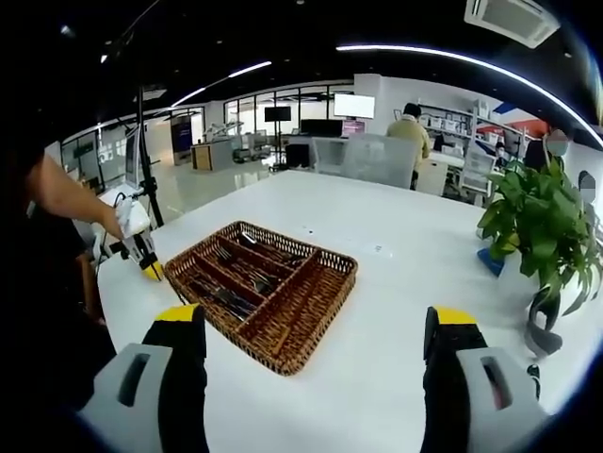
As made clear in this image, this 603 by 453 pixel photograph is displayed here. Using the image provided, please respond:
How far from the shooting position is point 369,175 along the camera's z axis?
3.902 ft

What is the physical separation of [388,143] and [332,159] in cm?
87.6

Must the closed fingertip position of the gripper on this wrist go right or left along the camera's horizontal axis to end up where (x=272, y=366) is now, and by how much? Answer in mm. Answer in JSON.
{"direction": "left", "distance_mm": 67}

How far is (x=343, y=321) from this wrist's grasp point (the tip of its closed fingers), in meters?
0.23

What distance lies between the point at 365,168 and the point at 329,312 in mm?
1075

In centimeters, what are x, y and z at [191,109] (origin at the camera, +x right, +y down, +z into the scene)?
(-415.2, -379.2, 512.9)

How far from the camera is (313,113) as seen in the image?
5.35m

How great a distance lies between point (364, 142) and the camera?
1.17 metres

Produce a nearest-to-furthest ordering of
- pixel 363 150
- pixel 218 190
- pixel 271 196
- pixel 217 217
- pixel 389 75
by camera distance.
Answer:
pixel 217 217 → pixel 271 196 → pixel 363 150 → pixel 218 190 → pixel 389 75

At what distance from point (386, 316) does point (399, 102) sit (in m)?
5.44

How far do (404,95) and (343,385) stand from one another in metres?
5.66

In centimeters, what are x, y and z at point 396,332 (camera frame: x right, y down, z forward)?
(14.8, 19.8, 29.0)

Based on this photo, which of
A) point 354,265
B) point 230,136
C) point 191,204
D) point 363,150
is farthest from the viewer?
point 230,136

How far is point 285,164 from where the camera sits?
15.764ft

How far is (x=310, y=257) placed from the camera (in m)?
0.40

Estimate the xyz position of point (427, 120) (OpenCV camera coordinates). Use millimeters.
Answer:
(2849, -2492, 3906)

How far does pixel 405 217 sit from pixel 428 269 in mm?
277

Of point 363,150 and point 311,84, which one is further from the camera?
point 311,84

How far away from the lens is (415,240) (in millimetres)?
540

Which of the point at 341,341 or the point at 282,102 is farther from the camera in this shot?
the point at 282,102

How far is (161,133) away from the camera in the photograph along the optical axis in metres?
4.66

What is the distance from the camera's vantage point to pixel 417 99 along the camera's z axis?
3907 millimetres

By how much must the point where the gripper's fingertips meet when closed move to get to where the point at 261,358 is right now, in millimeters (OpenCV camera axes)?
(-83, 136, 94)

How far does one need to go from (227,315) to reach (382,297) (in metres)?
0.30

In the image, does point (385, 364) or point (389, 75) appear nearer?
point (385, 364)

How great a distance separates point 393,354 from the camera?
249mm

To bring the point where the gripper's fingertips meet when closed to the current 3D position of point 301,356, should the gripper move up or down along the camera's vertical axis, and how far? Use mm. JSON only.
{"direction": "down", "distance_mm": 128}
